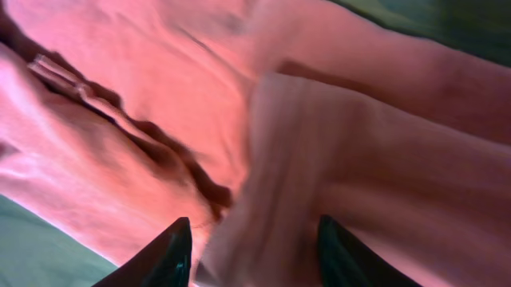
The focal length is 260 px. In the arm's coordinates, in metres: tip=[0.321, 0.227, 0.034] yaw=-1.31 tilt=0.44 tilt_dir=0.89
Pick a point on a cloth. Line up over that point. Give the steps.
Cloth: at (396, 140)
Where the gripper would land: (258, 228)
Gap right in the picture: about 0.054 m
Gap up in the picture: about 0.034 m
Picture right, in the arm's axes = (cos(yaw), sin(yaw)) = (cos(-1.31), sin(-1.31)) = (0.258, -0.966)
Picture up, in the arm's axes = (-sin(yaw), cos(yaw)) = (0.966, 0.258)
Move = gap right * picture right + gap up * picture up = 0.054 * (0.258, -0.966) + 0.034 * (0.966, 0.258) = (0.047, -0.043) m
Target = tip + move = (0.321, 0.227) + (0.047, -0.043) = (0.368, 0.184) m
Distance to move = sqrt(0.047^2 + (-0.043)^2) = 0.064 m
Lined up to begin with (within 0.02 m)? 0.064 >= 0.02, so no
